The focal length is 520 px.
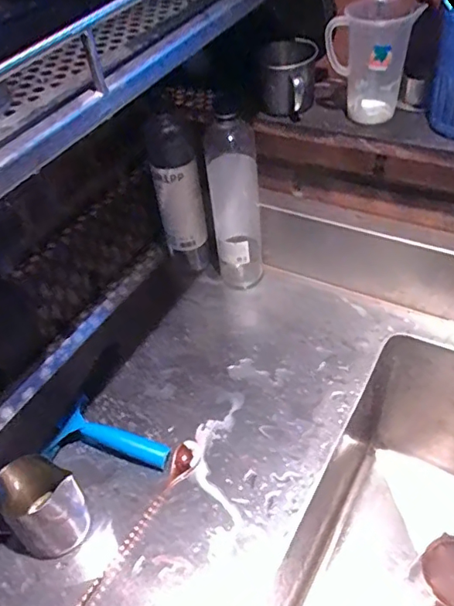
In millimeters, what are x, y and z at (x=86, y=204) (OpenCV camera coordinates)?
(-202, -141, 741)

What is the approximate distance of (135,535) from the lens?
0.539 meters

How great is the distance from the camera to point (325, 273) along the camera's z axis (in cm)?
79.3

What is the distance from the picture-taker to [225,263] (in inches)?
31.52

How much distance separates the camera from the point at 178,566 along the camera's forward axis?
514 mm

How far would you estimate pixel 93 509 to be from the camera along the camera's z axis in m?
0.568

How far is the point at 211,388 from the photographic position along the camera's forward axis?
673mm

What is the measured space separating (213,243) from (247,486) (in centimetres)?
37.1

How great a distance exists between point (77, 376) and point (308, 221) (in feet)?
1.265

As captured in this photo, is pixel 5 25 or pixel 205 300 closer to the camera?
pixel 5 25

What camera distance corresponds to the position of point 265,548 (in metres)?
0.520

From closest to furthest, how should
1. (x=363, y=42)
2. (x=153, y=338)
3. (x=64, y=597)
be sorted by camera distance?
1. (x=64, y=597)
2. (x=363, y=42)
3. (x=153, y=338)

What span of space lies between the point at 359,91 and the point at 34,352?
527 mm

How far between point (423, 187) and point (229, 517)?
444 millimetres

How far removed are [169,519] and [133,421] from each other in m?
0.137

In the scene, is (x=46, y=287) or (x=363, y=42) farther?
(x=46, y=287)

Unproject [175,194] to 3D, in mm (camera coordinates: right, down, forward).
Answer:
(-71, -149, 714)

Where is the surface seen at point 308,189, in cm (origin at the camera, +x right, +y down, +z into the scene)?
(11.5, -15.9, 73.6)

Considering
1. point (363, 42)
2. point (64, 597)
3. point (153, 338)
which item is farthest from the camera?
point (153, 338)

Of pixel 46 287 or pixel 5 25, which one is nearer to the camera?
pixel 5 25

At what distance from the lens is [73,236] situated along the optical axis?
716 millimetres

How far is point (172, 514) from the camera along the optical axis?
553 mm

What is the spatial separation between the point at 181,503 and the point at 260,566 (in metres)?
0.106
